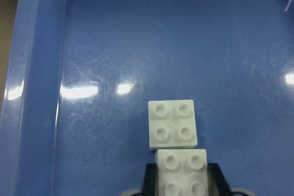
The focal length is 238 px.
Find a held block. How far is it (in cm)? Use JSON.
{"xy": [182, 175], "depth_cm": 14.7}
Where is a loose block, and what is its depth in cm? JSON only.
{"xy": [172, 130], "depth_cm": 15.8}
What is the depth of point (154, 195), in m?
0.12
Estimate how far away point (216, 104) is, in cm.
18.7
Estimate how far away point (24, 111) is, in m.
0.15
